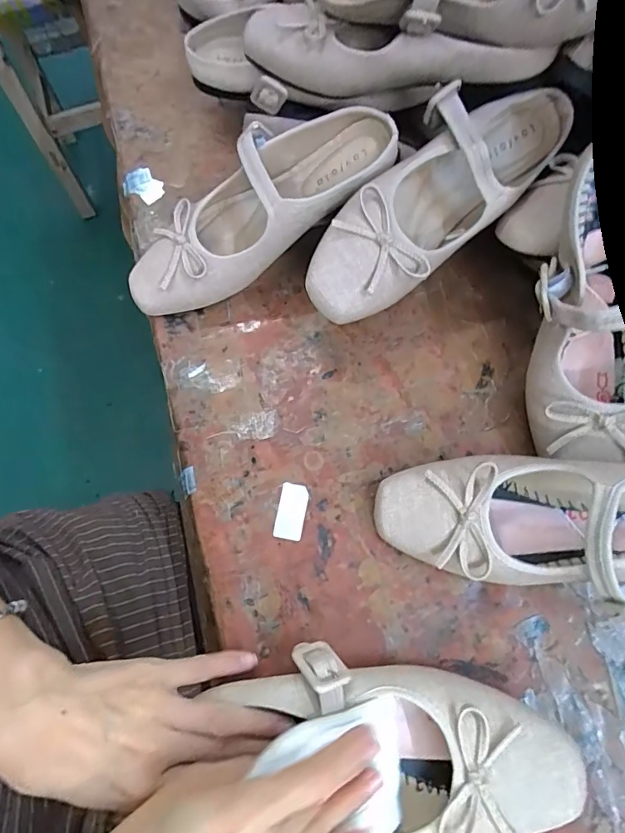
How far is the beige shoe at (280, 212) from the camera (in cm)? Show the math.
Opposite edges: (140, 310), (378, 110)
True size parallel to the image plane ≈ 24.7 cm
Apparent size = √((378 − 140)² + (310 − 110)²) = 311 px
Focal length ≈ 480 px
Distance from the camera = focal length × true size / apparent size = 480 × 24.7 / 311 = 38.1 cm
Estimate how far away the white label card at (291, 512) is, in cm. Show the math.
Opposite edges: (297, 484), (285, 540)
True size parallel to the image plane ≈ 4.3 cm
Apparent size = √((297 − 285)² + (540 − 484)²) = 57 px
Distance from the camera = focal length × true size / apparent size = 480 × 4.3 / 57 = 36.2 cm
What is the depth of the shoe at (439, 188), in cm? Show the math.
Opposite edges: (544, 87), (340, 325)
True size parallel to the image plane ≈ 22.9 cm
Apparent size = √((544 − 340)² + (325 − 87)²) = 313 px
Distance from the camera = focal length × true size / apparent size = 480 × 22.9 / 313 = 35.1 cm
